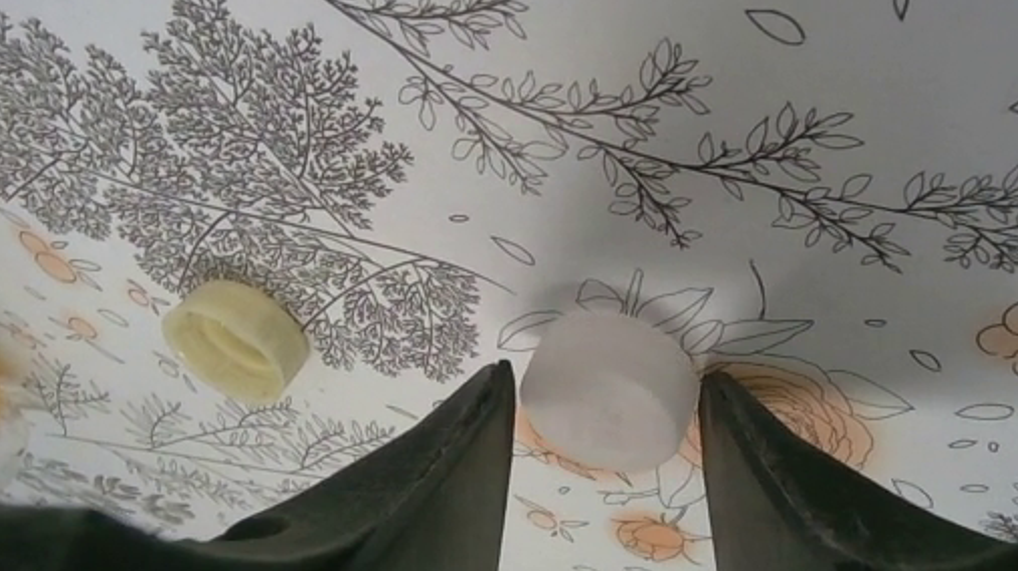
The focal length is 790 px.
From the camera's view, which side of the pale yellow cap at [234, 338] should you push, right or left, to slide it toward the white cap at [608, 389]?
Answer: left
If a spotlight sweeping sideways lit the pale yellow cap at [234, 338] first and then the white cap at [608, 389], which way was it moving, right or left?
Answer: right
